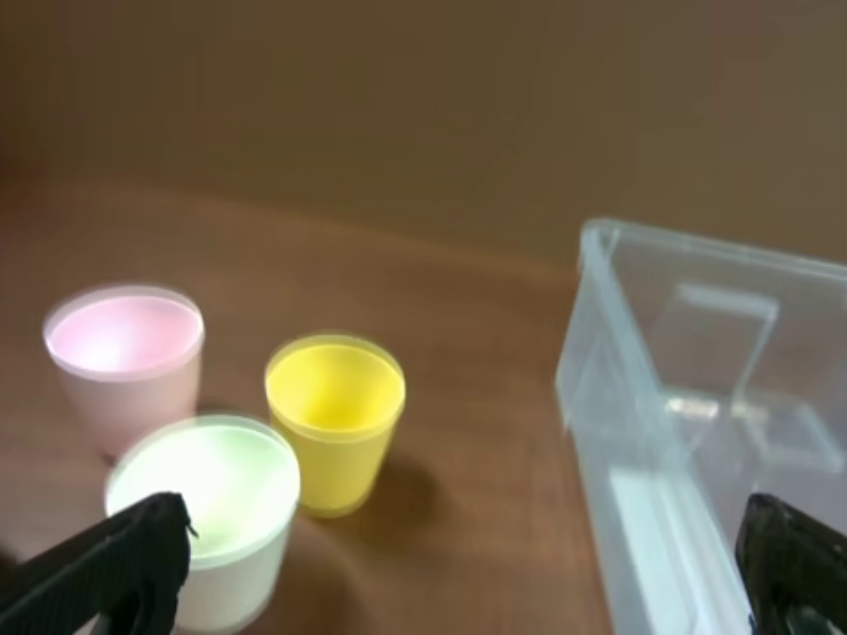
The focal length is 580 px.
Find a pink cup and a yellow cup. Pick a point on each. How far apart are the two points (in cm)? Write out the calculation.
Pink cup: at (122, 332), depth: about 33.8 cm
Yellow cup: at (334, 376), depth: about 35.6 cm
Difference across the image: about 12.5 cm
Depth difference = 35.6 - 33.8 = 1.8 cm
Distance = sqrt(difference across the image^2 + depth difference^2) = sqrt(12.5^2 + 1.8^2) = 12.6 cm
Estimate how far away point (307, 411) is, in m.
0.361
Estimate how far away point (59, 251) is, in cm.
49.9
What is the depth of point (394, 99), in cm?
56.1
